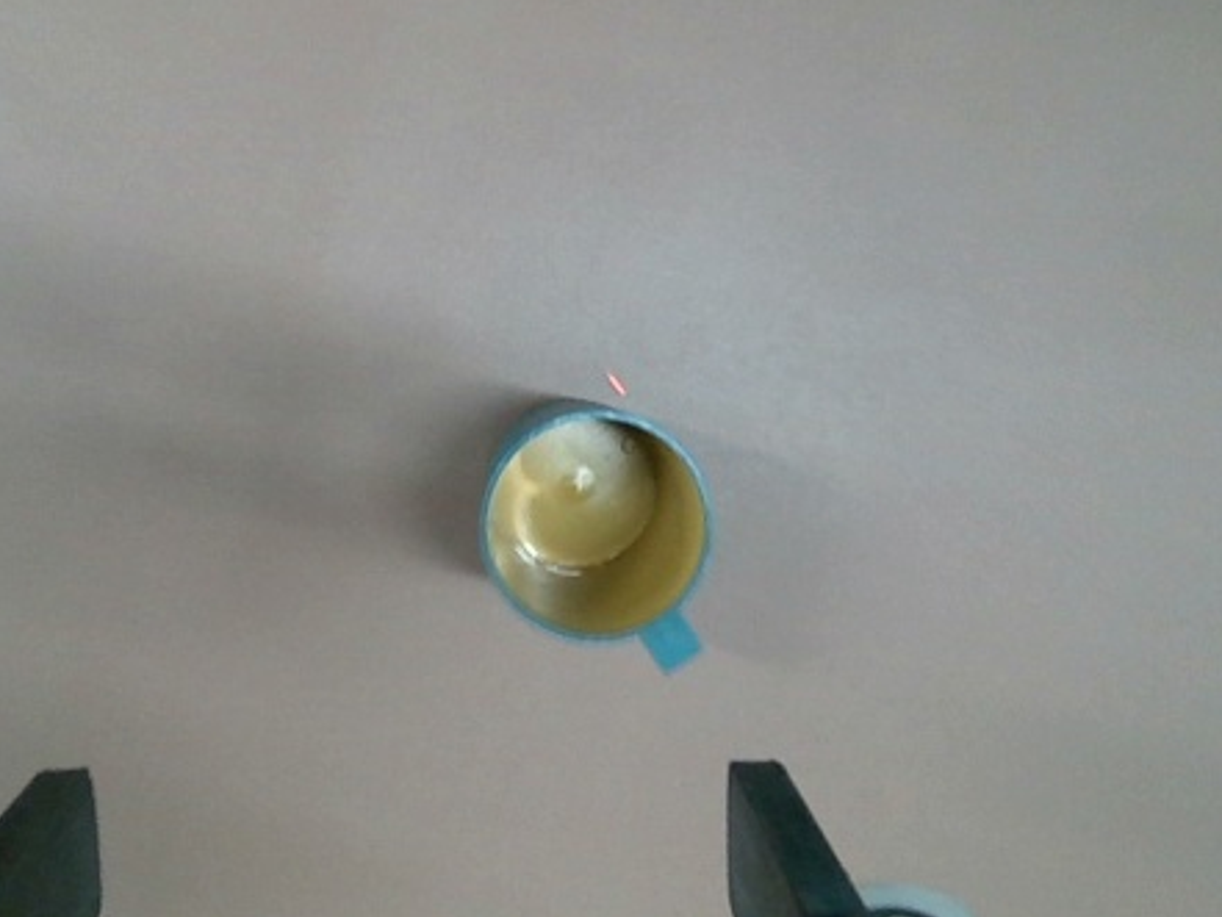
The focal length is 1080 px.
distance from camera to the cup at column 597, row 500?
0.464 m
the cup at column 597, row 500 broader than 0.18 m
No
